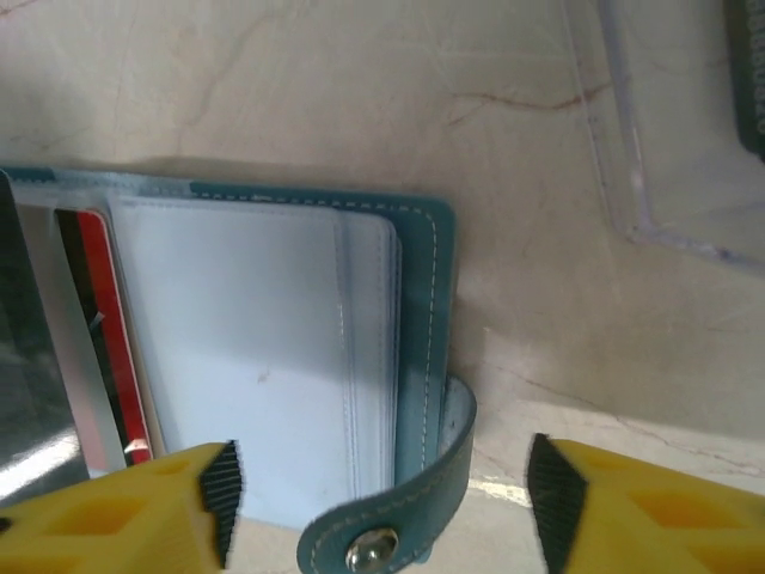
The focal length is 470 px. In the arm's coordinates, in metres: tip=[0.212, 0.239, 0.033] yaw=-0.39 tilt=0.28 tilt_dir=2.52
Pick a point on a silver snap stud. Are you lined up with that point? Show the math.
Silver snap stud: pixel (371, 553)
Spot straight below the gripper: (384, 465)
Gap right in the picture: about 0.001 m
Gap up in the picture: about -0.006 m
Picture right, in the arm's axes = (cos(yaw), sin(yaw)) = (cos(-0.39), sin(-0.39)) = (0.925, -0.380)
Picture up, in the arm's axes = (-sin(yaw), cos(yaw)) = (0.380, 0.925)
Move = gap right * picture right + gap up * picture up = 0.001 * (0.925, -0.380) + (-0.006) * (0.380, 0.925) = (-0.001, -0.006) m
Goal = tip + move = (0.212, 0.239) + (-0.001, -0.006) = (0.211, 0.233) m
Length of the move = sqrt((-0.001)^2 + (-0.006)^2) = 0.006 m
Lined up (within 0.02 m)? 0.006 < 0.02, so yes
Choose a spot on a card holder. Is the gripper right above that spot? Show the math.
Card holder: pixel (399, 520)
Spot straight below the gripper: (384, 465)
Gap right in the picture: about 0.006 m
Gap up in the picture: about -0.001 m
Picture right, in the arm's axes = (cos(yaw), sin(yaw)) = (cos(-0.39), sin(-0.39)) = (0.925, -0.380)
Picture up, in the arm's axes = (-sin(yaw), cos(yaw)) = (0.380, 0.925)
Move = gap right * picture right + gap up * picture up = 0.006 * (0.925, -0.380) + (-0.001) * (0.380, 0.925) = (0.005, -0.003) m
Goal = tip + move = (0.212, 0.239) + (0.005, -0.003) = (0.217, 0.236) m
Length of the move = sqrt(0.005^2 + (-0.003)^2) = 0.006 m
Lined up (within 0.02 m)? 0.006 < 0.02, so yes
